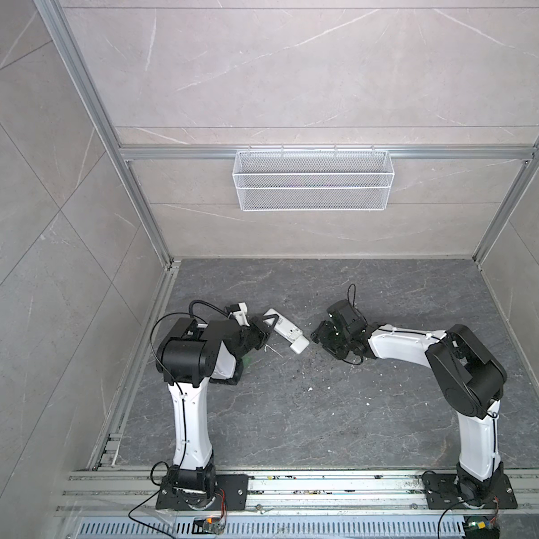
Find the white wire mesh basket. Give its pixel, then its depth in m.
(360, 183), 0.902 m
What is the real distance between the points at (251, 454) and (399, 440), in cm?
37.3
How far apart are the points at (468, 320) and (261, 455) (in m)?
0.749
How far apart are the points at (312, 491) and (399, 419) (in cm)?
28.1
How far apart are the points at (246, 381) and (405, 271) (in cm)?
67.9
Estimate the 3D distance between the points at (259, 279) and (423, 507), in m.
0.809
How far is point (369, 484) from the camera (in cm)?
76.8
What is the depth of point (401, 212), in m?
1.112
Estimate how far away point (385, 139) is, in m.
0.920
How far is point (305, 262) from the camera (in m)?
1.226
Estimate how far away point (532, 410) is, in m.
0.881
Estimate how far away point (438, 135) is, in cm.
91.1
